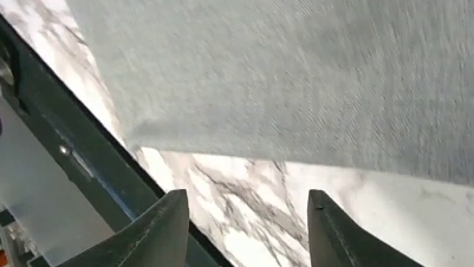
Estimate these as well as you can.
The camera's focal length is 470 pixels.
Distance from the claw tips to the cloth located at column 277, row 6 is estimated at 0.09 m.
